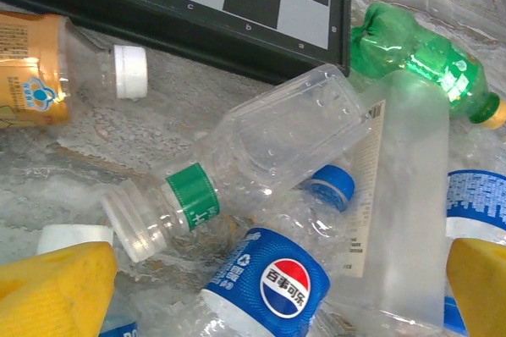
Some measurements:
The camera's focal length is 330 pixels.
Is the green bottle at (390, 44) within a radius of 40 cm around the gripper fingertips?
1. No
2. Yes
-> 2.
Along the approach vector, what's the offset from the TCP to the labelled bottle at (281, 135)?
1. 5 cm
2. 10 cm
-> 2.
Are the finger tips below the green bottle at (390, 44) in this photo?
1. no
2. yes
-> 2.
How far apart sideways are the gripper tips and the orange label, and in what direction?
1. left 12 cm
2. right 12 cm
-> 1.
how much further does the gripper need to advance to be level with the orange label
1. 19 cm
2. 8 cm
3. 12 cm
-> 2.
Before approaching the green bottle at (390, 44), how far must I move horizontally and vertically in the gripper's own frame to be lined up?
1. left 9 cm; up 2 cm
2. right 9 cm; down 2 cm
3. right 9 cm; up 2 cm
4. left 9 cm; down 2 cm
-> 3.
